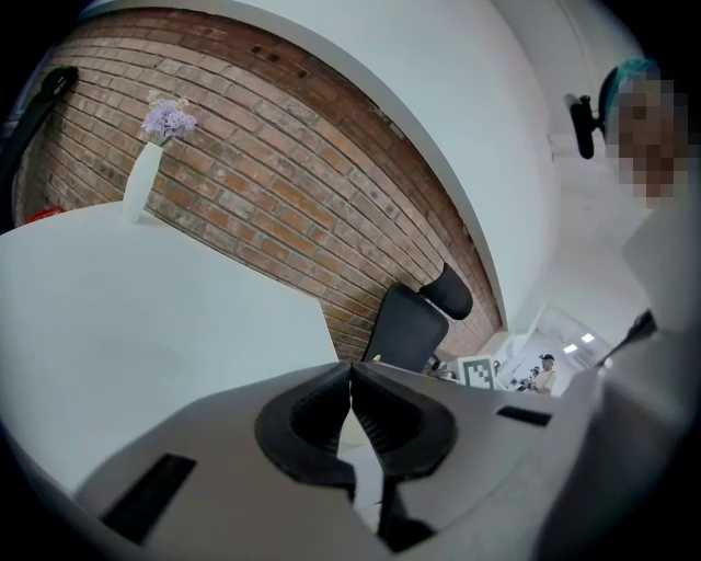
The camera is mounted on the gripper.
**Question:** i need the depth for the black chair at pixel (410, 323)
**Answer:** 73.0 cm.

**Question:** Estimate, in the real 3D scene, the distance from the black chair at pixel (410, 323) to the spot at pixel (358, 334).
**Answer:** 27.4 cm.

**Question:** Less than 30 cm between the lens and the spot at pixel (294, 179)? (Y/N)
**Answer:** N.

**Question:** Under 100 cm from the camera, the spot at pixel (312, 312)? (Y/N)
**Answer:** Y.

**Question:** The spot at pixel (372, 286) or the spot at pixel (250, 161): which one is farther away from the camera?
**Answer:** The spot at pixel (372, 286).

**Question:** Based on this photo, what's the distance between the spot at pixel (489, 256) and the spot at pixel (312, 312)?
**Answer:** 98.8 cm.

**Question:** distance from camera to the spot at pixel (342, 365)?
**Answer:** 9.9 cm.

